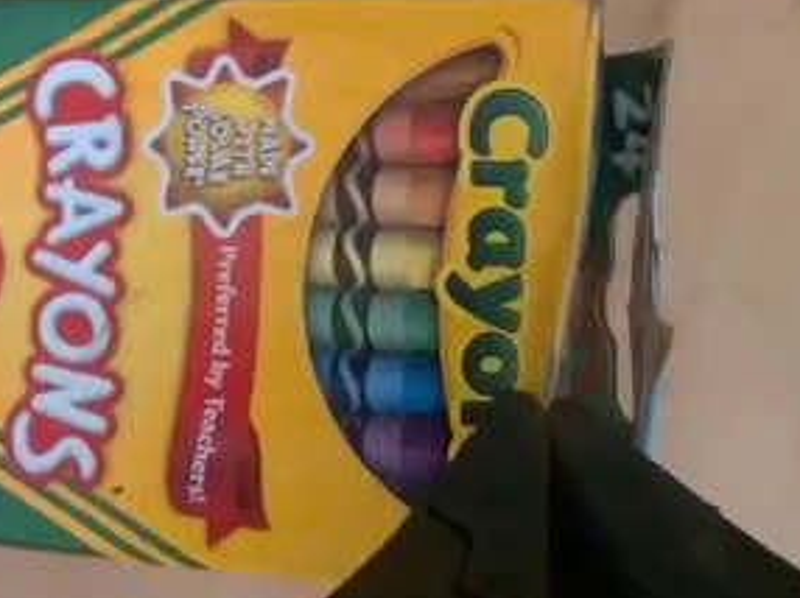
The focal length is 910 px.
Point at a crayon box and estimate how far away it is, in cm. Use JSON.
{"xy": [239, 210], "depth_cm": 11.0}
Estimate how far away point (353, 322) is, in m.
0.108
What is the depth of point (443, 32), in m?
0.107
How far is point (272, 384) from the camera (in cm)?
10.9
